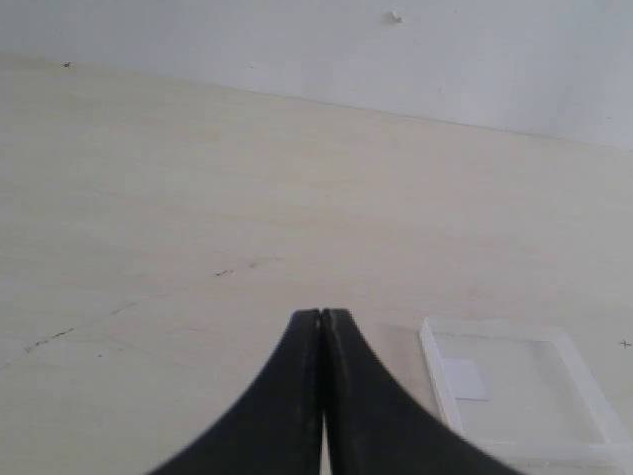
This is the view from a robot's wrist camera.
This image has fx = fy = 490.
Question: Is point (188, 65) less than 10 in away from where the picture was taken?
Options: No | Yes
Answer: No

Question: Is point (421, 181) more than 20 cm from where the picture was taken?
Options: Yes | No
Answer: Yes

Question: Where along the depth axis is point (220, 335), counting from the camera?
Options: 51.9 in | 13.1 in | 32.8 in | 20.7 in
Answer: 13.1 in

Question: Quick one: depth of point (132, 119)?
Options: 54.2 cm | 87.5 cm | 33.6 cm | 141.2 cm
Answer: 54.2 cm

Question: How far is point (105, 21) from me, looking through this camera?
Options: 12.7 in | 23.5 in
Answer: 23.5 in

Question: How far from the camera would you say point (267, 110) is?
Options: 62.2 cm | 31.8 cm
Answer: 62.2 cm

